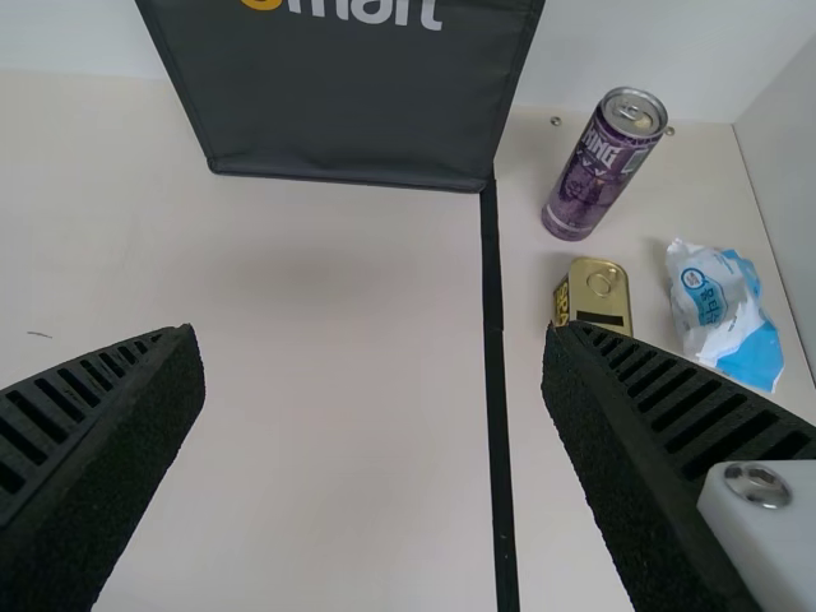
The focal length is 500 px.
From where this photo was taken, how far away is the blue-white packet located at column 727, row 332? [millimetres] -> 422 mm
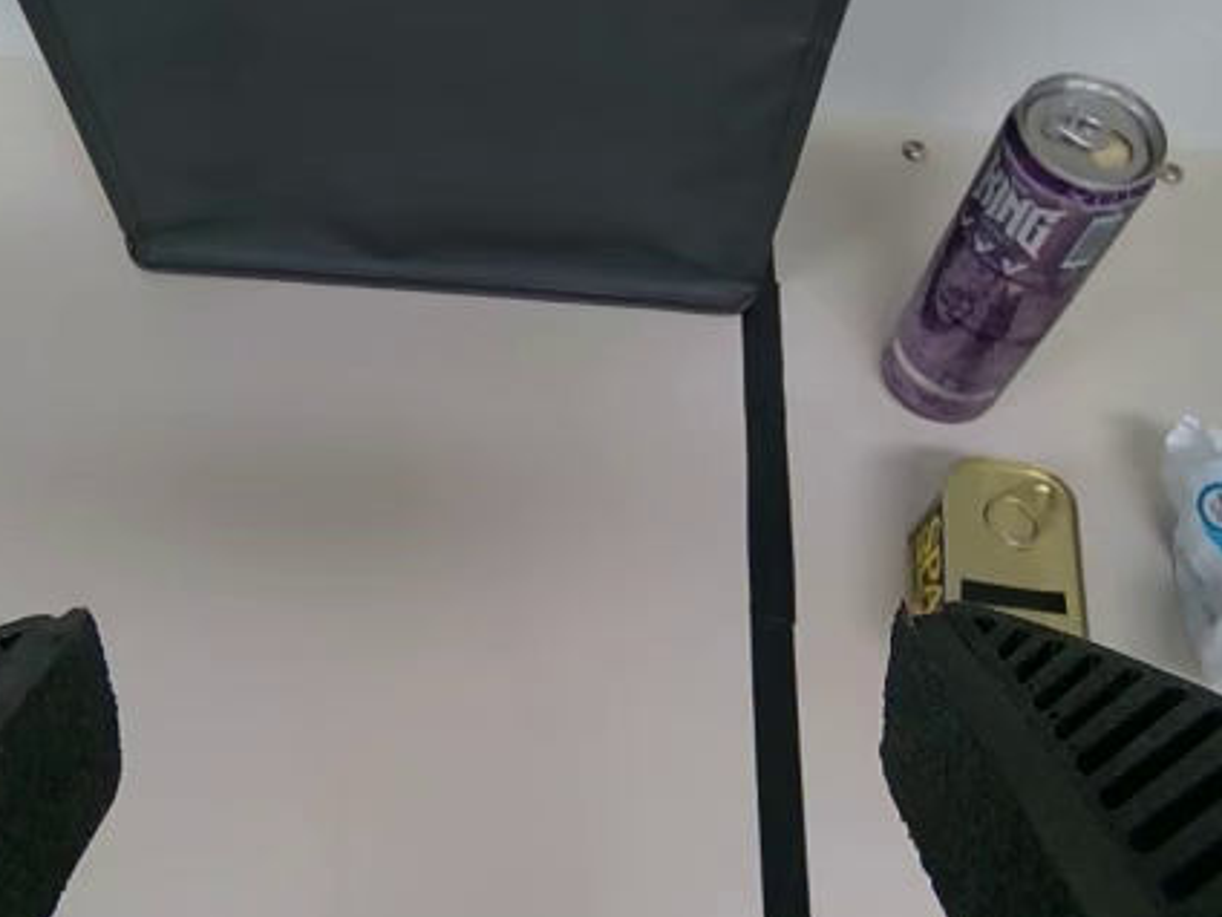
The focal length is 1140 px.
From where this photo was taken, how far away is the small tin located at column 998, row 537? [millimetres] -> 448 mm
